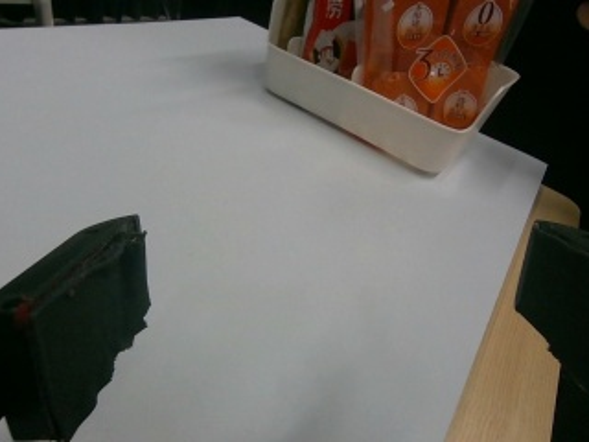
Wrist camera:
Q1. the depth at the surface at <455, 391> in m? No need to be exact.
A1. 0.20 m.

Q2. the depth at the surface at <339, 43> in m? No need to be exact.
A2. 0.39 m.

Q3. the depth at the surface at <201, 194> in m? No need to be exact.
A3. 0.27 m.

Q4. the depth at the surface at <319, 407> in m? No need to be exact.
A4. 0.18 m.

